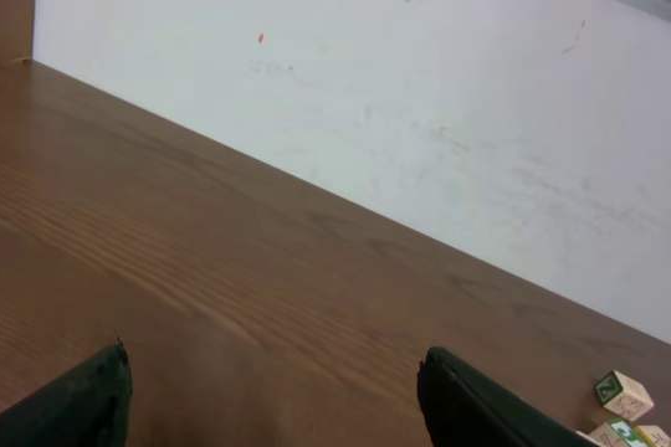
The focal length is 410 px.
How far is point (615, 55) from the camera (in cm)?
46.7
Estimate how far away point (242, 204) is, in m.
0.49
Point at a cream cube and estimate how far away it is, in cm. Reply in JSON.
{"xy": [623, 396], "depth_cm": 39.4}
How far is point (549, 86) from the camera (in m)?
0.49
